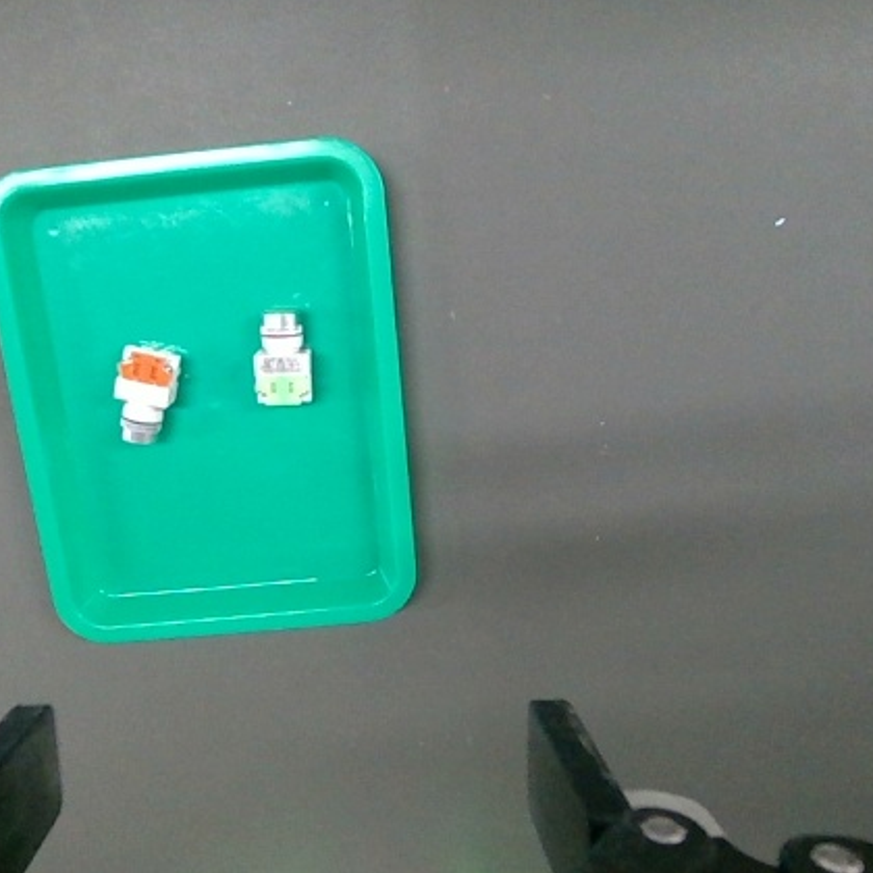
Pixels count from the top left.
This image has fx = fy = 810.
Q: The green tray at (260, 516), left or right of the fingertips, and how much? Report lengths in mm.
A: Looks like 54 millimetres left.
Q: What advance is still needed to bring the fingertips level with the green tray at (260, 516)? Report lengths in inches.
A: That'd be 16.9 inches.
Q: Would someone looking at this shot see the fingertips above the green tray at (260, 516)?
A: No.
